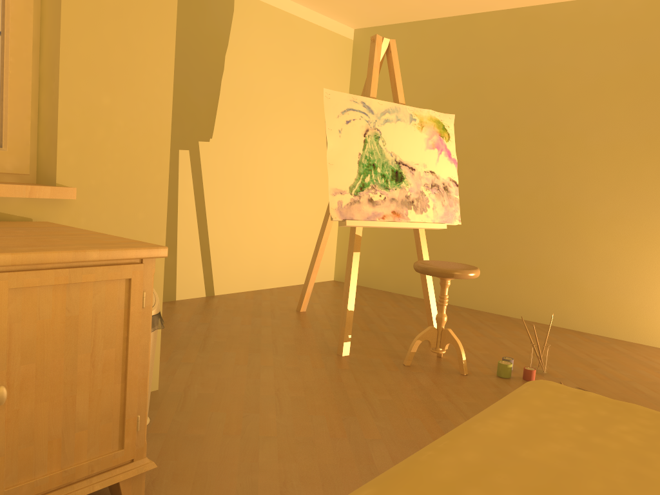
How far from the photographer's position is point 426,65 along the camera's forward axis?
16.2 feet

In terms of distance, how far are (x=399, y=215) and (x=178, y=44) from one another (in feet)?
6.43

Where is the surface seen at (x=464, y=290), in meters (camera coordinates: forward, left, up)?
(4.78, -1.12, -0.36)

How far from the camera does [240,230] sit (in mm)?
4575

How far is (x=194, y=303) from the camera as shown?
4.13 metres

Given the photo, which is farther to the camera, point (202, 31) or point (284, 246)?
point (284, 246)

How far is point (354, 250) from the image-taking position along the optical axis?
10.5 ft

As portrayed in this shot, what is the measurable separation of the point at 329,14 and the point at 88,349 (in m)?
4.28

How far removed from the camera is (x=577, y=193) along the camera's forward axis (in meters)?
4.20

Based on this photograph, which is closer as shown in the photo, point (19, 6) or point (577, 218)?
point (19, 6)

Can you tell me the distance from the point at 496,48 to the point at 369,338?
2.60 m

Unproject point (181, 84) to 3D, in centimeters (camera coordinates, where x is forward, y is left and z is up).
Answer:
(397, 103, 113)

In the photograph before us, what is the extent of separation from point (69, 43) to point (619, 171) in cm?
359

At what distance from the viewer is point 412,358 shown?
3.04 meters

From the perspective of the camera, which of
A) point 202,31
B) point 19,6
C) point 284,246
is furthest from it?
point 284,246

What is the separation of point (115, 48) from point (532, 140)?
3282 millimetres

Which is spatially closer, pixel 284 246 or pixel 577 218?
pixel 577 218

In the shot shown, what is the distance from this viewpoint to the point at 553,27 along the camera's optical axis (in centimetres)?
426

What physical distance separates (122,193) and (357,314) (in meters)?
2.36

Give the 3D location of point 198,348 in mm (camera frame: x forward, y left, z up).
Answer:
(3057, 701, -539)

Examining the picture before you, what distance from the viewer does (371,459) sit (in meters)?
1.95

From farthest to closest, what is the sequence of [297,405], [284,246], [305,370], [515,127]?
[284,246], [515,127], [305,370], [297,405]

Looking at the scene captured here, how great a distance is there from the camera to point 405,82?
16.6 feet
